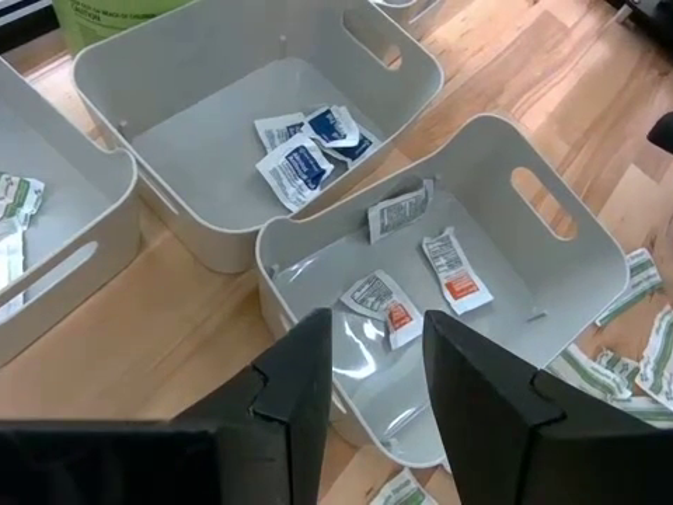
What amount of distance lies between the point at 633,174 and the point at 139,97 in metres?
0.43

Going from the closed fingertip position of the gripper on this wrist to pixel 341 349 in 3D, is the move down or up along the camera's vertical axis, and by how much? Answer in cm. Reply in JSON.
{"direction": "down", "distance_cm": 4.2}

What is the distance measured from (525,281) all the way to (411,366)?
0.374ft

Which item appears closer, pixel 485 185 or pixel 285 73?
pixel 485 185

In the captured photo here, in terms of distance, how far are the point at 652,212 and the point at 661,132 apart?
87mm

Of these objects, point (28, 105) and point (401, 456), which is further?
point (28, 105)

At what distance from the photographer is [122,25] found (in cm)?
26.5

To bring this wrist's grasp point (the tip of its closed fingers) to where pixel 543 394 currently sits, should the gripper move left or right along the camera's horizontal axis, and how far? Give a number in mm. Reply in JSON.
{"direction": "right", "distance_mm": 20}

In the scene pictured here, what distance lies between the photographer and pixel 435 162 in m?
0.31

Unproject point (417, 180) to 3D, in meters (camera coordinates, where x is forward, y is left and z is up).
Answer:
(0.313, -0.055, 0.050)

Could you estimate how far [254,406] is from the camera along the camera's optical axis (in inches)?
2.42

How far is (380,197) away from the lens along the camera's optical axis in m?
0.30

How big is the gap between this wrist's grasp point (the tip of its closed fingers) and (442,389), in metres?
0.02

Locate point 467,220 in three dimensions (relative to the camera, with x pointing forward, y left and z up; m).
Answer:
(0.349, -0.101, 0.024)

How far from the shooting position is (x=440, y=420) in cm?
9.1

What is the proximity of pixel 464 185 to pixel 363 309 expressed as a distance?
0.12m

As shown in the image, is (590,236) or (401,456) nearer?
(401,456)

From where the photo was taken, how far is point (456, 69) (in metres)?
0.42

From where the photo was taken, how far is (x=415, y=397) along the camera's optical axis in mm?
286

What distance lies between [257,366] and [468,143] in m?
0.27

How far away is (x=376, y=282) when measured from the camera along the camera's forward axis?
307mm

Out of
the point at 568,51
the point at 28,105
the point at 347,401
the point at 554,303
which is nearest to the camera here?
the point at 347,401

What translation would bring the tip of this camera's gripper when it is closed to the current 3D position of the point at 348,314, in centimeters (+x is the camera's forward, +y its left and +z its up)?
(18.8, 0.2, -2.1)

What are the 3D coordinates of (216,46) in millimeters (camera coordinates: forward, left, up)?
(311, 82, 141)

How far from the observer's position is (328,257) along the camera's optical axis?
1.020ft

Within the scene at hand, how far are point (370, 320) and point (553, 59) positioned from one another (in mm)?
355

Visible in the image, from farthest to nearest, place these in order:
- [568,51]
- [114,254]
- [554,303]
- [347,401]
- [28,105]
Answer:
[568,51], [554,303], [28,105], [114,254], [347,401]
